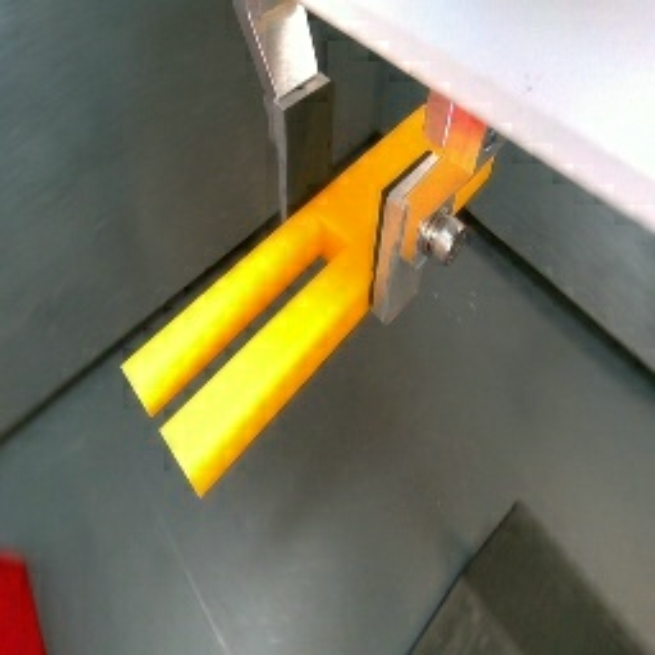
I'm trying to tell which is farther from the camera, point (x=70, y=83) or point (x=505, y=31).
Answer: Point (x=70, y=83)
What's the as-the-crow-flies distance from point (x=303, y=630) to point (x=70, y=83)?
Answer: About 0.255 metres
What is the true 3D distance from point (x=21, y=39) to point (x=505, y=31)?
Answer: About 0.256 metres
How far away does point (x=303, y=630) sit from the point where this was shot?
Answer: About 0.192 metres
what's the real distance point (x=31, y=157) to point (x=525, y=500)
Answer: About 0.306 metres
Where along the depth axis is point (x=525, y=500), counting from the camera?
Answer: About 0.214 metres
